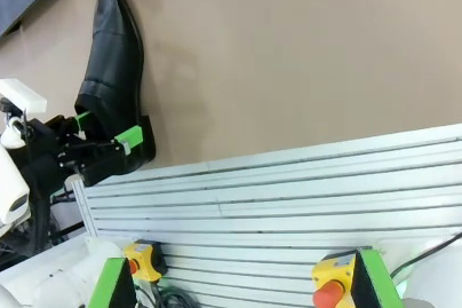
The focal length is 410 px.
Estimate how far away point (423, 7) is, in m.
0.349
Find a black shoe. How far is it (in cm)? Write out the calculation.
Location: (111, 87)
Edge pixels: (82, 84), (141, 77)
Apparent size = √((141 - 82)² + (84 - 77)²) = 59 px
Real size ≈ 8.6 cm
Depth = focal length × real size / apparent size = 410 × 8.6 / 59 = 59.8 cm
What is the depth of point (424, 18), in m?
0.352
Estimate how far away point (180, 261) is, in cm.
89.1
